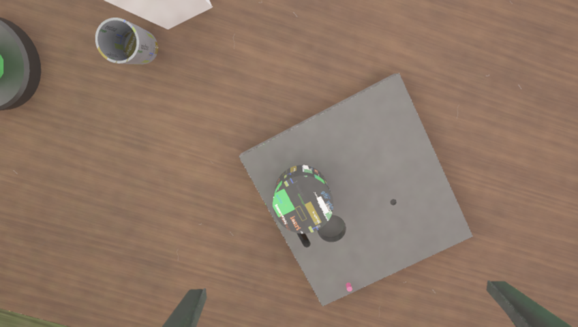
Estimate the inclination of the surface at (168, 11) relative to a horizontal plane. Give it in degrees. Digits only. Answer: 90
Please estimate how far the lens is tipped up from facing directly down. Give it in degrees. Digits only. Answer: 12
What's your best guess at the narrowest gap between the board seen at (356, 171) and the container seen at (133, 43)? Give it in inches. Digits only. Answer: 4.9
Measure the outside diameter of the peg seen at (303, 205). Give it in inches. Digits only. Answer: 2.1
